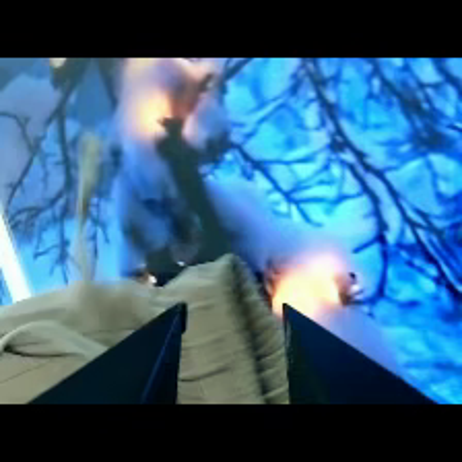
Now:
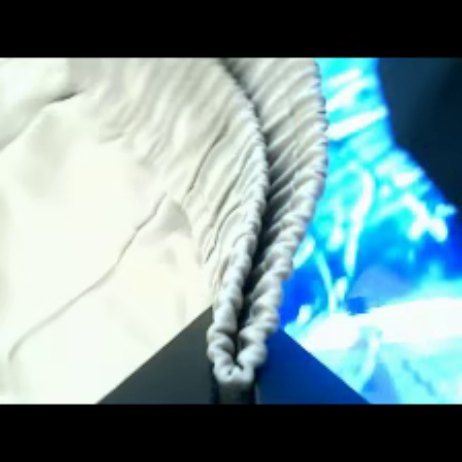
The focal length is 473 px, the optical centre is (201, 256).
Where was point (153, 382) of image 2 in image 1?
on the gripper
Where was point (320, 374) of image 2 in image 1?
on the gripper
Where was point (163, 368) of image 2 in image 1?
on the gripper
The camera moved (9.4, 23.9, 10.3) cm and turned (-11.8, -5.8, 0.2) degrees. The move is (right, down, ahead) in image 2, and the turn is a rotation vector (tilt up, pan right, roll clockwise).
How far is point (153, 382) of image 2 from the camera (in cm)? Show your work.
In image 1: it moves with the camera, so can't triangulate
Depth by eye ≈ 11.1 cm
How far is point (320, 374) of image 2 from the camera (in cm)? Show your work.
In image 1: it moves with the camera, so can't triangulate
Depth by eye ≈ 11.6 cm
